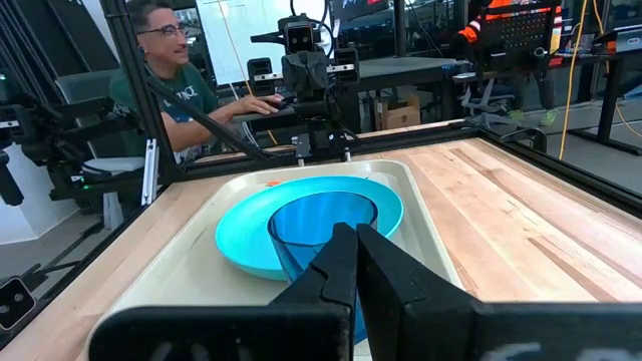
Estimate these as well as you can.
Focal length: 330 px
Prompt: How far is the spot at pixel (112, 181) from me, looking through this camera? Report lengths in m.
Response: 0.727 metres.

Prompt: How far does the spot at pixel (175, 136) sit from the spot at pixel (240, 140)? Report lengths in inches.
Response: 6.5 inches.

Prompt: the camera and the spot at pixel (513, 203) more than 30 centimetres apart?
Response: Yes.

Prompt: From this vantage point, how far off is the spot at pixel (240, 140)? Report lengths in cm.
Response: 74.4 centimetres.

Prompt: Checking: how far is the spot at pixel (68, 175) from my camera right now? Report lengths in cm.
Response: 71.5 centimetres.

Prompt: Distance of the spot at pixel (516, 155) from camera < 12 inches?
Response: No.

